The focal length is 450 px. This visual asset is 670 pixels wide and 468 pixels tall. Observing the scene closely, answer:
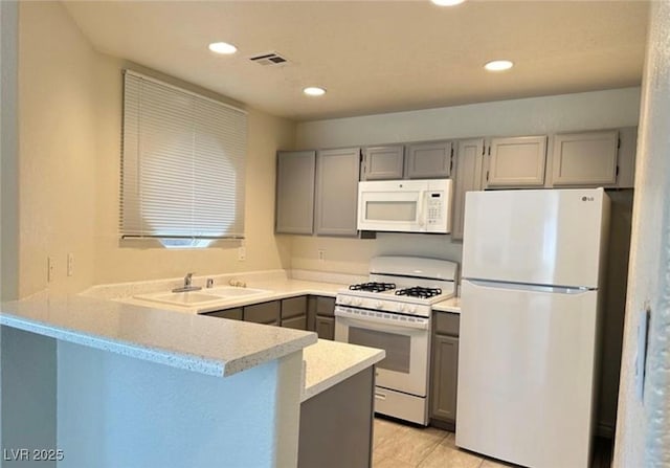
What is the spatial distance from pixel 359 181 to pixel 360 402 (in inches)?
94.5

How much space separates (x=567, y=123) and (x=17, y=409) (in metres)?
3.48

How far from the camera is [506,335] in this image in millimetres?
2693

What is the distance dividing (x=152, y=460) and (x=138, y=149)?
7.27ft

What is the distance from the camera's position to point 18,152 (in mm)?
1707

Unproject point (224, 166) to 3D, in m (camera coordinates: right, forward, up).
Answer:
(-0.90, 3.63, 0.54)

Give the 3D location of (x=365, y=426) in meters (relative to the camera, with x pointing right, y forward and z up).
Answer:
(0.11, 1.60, -0.69)

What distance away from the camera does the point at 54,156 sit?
81.6 inches

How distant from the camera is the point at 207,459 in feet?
3.63

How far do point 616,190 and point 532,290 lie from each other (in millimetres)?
944

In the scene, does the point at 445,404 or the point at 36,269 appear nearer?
the point at 36,269

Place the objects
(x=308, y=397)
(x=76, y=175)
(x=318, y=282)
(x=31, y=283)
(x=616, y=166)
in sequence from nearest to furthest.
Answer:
(x=308, y=397) < (x=31, y=283) < (x=76, y=175) < (x=616, y=166) < (x=318, y=282)

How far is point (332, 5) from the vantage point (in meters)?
2.00

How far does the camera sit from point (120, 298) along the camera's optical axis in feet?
9.33

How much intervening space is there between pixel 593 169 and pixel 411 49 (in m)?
1.44

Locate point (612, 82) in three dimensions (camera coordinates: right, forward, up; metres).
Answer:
(1.80, 2.90, 0.99)

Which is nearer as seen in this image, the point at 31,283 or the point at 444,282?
the point at 31,283

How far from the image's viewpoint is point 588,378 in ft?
8.15

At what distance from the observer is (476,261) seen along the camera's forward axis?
2.80m

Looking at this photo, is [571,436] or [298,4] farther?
[571,436]

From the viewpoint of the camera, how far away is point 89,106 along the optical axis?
2566mm

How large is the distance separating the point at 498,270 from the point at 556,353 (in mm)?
557

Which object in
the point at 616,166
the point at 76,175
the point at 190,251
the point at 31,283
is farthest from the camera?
the point at 190,251
